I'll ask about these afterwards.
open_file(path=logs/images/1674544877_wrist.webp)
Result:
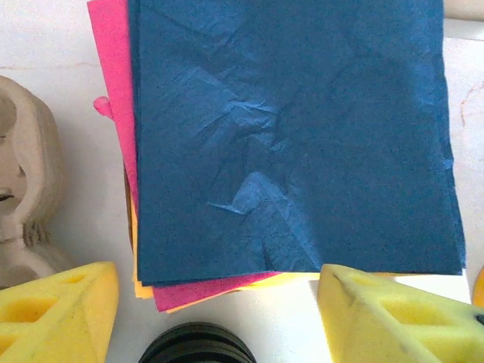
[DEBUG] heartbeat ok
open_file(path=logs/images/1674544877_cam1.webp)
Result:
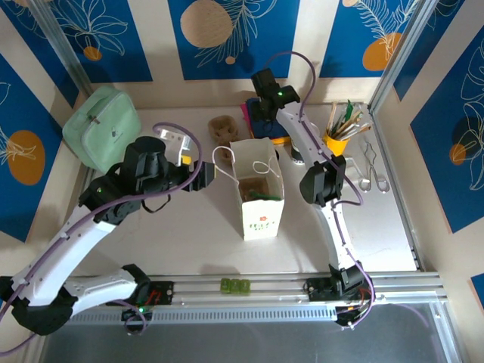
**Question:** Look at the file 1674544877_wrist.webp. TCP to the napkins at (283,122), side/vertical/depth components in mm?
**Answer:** 41 mm right / 1 mm up / 131 mm forward.

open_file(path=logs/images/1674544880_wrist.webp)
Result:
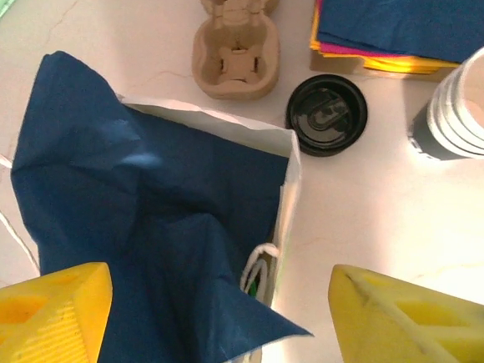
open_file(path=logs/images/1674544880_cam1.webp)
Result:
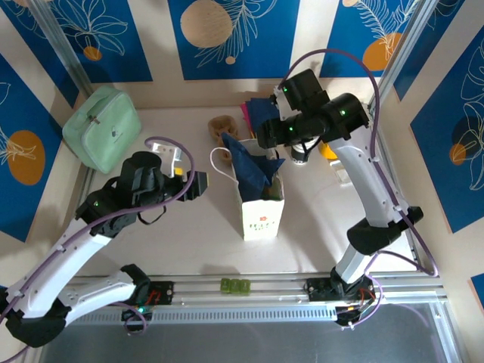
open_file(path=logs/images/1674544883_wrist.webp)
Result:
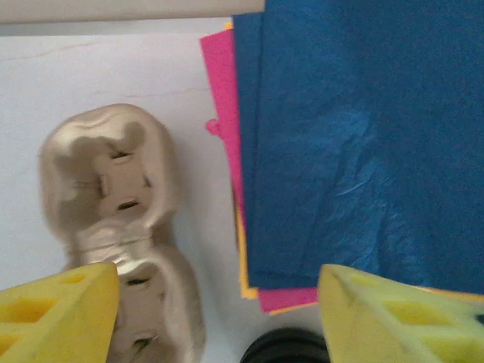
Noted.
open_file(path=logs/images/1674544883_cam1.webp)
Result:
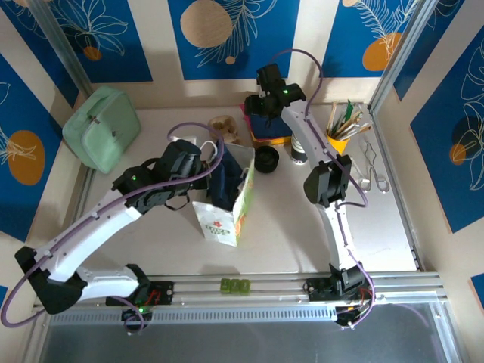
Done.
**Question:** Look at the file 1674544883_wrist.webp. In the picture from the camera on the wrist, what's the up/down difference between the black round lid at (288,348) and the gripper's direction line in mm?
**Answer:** 127 mm down.

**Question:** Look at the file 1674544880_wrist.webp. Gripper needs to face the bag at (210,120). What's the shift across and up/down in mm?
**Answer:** 6 mm left / 3 mm up.

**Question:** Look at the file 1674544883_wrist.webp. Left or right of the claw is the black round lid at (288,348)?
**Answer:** Right.

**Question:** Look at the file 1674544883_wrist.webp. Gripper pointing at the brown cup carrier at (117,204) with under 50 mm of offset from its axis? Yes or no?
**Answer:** No.

